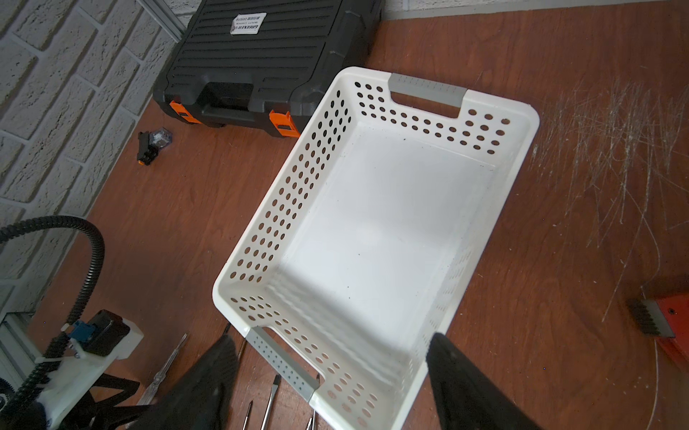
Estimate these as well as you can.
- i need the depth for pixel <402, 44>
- Pixel <402, 44> is at a depth of 374 millimeters.
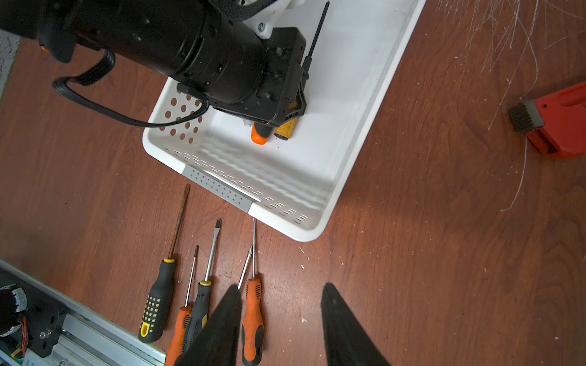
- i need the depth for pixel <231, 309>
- Pixel <231, 309> is at a depth of 75 millimeters.
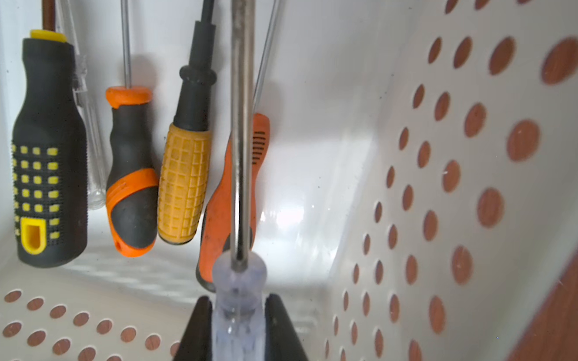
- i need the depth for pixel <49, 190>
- Pixel <49, 190> is at a depth of 110 millimeters.
